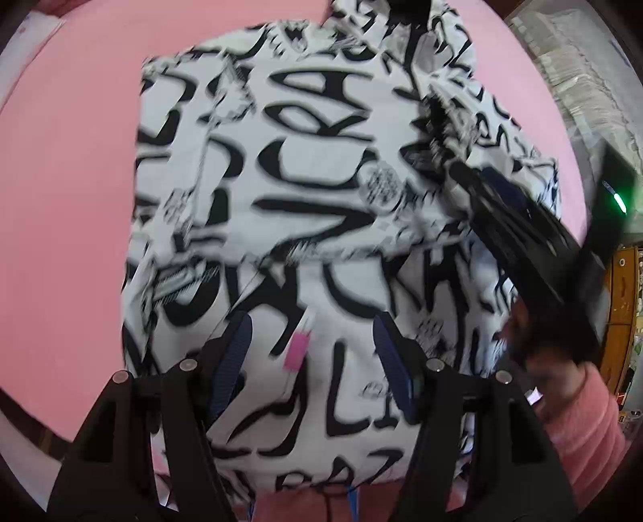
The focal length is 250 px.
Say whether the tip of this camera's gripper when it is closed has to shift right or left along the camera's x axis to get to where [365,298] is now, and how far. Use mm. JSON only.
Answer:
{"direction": "right", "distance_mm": 42}

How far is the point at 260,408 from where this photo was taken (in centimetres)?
18.1

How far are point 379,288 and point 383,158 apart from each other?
0.407 feet

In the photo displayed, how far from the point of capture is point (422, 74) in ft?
0.831

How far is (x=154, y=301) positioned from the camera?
169mm

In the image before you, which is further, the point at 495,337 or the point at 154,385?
the point at 495,337

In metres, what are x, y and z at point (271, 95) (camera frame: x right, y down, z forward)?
(-0.045, -0.159, 0.202)

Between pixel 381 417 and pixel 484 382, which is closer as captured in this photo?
pixel 484 382

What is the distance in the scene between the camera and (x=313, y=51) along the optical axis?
218 mm

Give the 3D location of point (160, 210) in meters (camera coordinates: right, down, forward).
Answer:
(-0.130, -0.039, 0.173)

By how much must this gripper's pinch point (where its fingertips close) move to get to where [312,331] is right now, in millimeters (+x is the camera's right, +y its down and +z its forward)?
(-4, 26, 67)

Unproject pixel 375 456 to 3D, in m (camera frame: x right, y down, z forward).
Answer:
(0.064, 0.217, 0.199)

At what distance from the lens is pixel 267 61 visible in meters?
0.205

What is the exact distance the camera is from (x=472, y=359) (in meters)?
0.217

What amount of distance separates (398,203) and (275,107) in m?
0.149

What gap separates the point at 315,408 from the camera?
0.627ft

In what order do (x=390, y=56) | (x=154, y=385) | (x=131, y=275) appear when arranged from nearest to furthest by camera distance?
(x=154, y=385)
(x=131, y=275)
(x=390, y=56)

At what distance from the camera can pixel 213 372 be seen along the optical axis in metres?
0.071

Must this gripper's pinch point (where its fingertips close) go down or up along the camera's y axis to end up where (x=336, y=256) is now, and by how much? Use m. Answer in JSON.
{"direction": "up", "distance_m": 0.036}

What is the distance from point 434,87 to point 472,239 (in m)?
0.218

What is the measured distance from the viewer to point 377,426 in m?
0.201

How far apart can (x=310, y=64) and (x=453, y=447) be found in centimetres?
32.0

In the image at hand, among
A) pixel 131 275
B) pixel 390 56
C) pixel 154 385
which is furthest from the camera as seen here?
pixel 390 56

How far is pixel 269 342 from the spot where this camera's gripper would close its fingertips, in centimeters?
7.8

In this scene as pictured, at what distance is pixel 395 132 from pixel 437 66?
18.4 centimetres

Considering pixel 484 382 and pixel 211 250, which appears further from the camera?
pixel 211 250

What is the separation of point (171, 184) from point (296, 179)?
0.358ft
